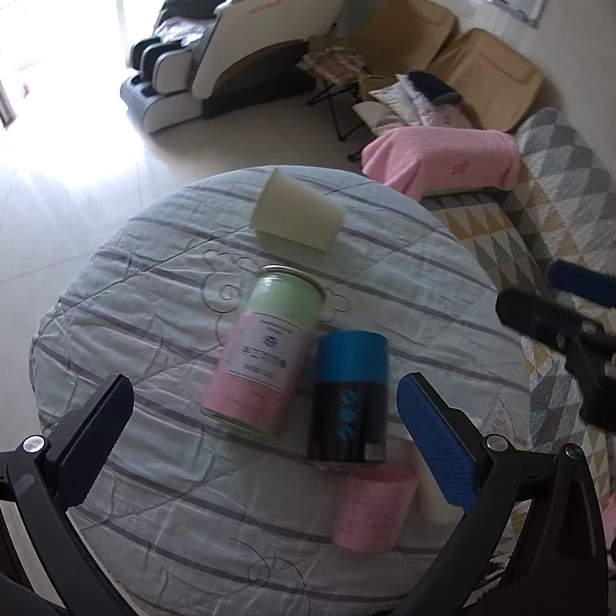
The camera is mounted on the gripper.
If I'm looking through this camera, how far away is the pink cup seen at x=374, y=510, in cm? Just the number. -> 18.6
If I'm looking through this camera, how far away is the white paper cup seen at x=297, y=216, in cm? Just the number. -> 31.3
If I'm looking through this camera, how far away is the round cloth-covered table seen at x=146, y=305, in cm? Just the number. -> 30.7
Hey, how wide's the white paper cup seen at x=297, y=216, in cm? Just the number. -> 6.0
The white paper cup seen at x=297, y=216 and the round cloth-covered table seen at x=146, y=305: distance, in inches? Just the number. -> 6.9
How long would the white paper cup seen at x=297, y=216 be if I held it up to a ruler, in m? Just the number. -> 0.088
